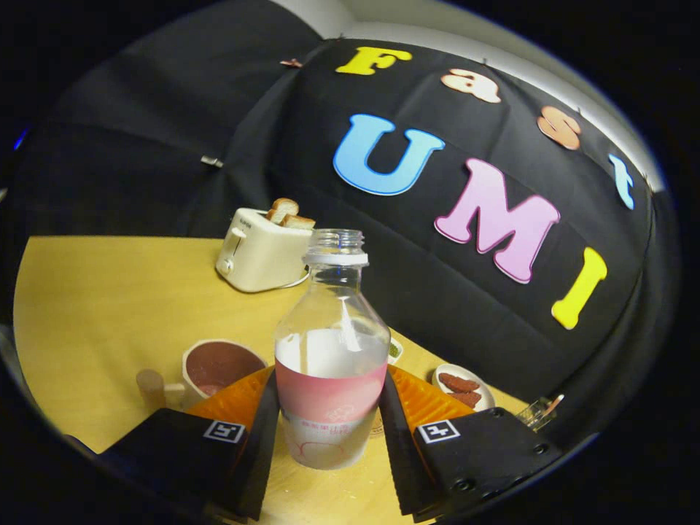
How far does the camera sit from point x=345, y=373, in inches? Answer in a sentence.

The estimated depth of point x=345, y=373 from the camera is 3.7 inches.

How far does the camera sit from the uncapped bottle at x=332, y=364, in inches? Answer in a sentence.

The estimated depth of the uncapped bottle at x=332, y=364 from the camera is 3.7 inches.

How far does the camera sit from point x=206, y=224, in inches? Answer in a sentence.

The estimated depth of point x=206, y=224 from the camera is 34.7 inches.

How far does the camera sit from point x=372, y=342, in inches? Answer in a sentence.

The estimated depth of point x=372, y=342 from the camera is 4.0 inches.

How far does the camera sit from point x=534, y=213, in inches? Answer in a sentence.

The estimated depth of point x=534, y=213 from the camera is 21.2 inches.

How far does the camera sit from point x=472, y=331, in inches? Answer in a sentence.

The estimated depth of point x=472, y=331 from the camera is 24.3 inches.

